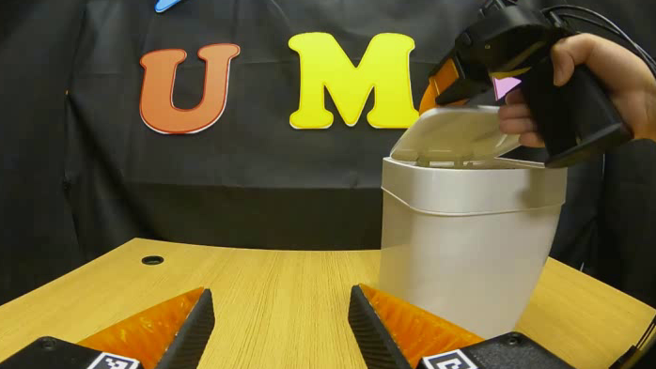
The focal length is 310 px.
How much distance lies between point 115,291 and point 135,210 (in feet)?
1.152

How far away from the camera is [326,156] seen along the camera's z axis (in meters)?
0.736

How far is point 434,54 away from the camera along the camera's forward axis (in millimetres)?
753

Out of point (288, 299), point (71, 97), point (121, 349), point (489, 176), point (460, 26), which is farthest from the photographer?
point (460, 26)

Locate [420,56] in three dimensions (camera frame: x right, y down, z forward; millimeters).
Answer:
(274, -401, 754)

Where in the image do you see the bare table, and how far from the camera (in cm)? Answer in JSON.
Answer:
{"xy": [271, 293], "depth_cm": 48.0}

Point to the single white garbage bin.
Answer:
(463, 246)

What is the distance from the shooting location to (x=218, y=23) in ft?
2.243

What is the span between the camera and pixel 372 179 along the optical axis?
0.750 metres

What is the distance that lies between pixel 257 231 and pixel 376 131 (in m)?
0.415

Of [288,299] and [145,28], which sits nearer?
[288,299]

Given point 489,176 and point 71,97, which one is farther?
point 71,97

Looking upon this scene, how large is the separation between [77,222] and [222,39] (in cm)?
72.6

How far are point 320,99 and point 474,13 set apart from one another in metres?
0.616

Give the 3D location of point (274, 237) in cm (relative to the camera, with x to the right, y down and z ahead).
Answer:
(-13.0, 15.1, 73.2)

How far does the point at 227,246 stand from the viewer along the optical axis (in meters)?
0.720

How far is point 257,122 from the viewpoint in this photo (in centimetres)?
71.3

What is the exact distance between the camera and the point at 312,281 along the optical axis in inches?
21.31

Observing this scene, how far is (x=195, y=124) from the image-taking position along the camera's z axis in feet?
2.252
